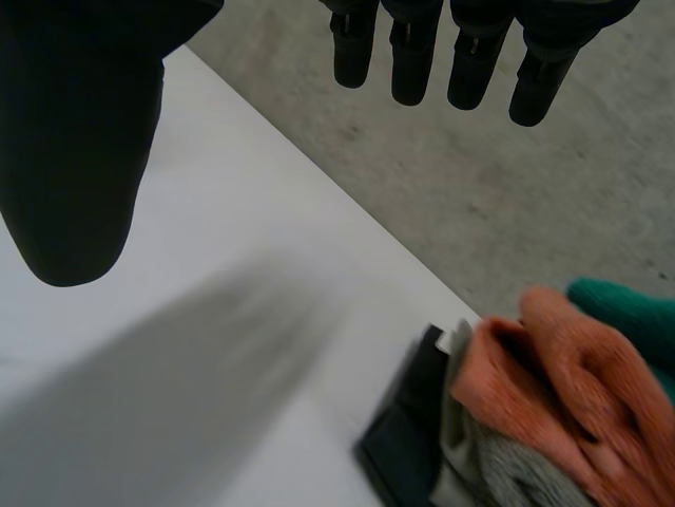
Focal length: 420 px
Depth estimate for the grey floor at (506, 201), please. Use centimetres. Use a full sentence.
The camera is separated from the grey floor at (506, 201) by 56.6 cm.

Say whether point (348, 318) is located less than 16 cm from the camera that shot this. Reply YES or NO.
NO.

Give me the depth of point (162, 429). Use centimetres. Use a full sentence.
From where the picture was taken, point (162, 429) is about 19.7 cm away.

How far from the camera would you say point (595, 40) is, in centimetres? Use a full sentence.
The estimated depth of point (595, 40) from the camera is 48.1 cm.

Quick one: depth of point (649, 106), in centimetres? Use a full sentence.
The distance from the camera to point (649, 106) is 48.4 cm.

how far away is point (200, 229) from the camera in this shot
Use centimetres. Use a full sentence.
From the look of it, point (200, 229) is 32.7 cm from the camera.

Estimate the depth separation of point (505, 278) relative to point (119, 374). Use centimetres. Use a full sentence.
Seen from the camera, point (505, 278) lies further off than point (119, 374) by about 39.7 cm.

